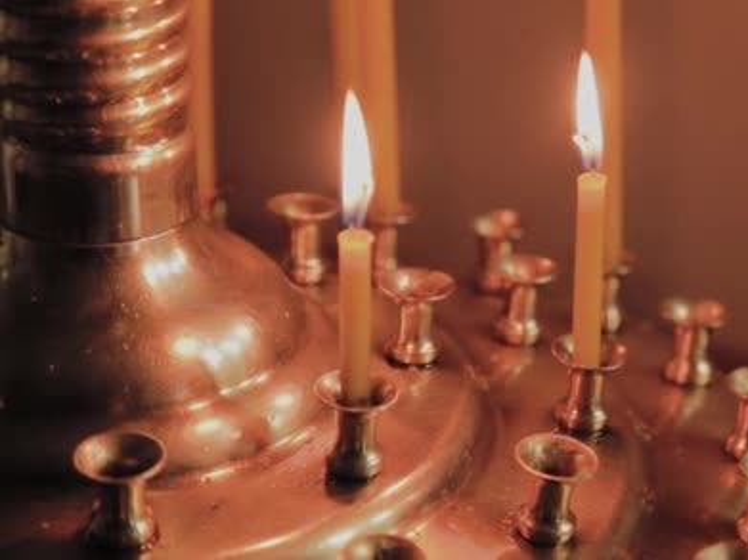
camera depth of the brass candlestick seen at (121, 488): 563 millimetres
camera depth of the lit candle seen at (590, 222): 615 millimetres
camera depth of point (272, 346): 629 millimetres
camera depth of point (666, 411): 682 millimetres
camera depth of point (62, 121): 586 millimetres
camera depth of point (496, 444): 641 millimetres
